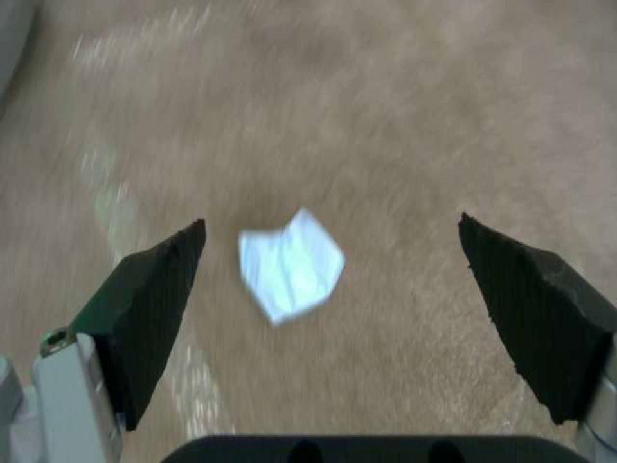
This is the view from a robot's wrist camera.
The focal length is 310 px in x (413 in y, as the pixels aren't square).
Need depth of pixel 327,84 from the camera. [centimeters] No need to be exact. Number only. 48
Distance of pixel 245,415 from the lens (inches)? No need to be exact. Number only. 13
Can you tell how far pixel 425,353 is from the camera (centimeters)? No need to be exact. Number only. 38
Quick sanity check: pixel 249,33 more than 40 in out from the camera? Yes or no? No.
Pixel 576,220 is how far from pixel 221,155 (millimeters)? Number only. 556
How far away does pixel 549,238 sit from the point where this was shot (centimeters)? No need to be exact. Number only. 48
